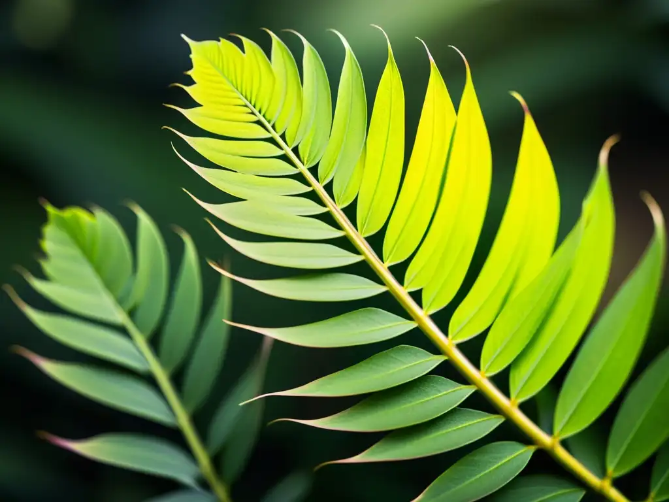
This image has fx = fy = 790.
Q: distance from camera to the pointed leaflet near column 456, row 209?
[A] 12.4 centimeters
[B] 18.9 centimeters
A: [B] 18.9 centimeters
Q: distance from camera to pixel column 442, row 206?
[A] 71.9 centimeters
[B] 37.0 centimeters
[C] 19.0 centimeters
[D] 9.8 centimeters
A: [C] 19.0 centimeters
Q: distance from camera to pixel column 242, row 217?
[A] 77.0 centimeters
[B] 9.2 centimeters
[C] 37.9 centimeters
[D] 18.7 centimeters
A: [D] 18.7 centimeters
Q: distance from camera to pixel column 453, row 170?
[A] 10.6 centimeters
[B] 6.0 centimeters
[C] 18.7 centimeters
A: [C] 18.7 centimeters
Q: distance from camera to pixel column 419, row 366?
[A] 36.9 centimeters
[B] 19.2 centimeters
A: [B] 19.2 centimeters
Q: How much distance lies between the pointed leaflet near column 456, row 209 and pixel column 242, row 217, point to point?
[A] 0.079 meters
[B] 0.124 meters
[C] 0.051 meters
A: [C] 0.051 meters
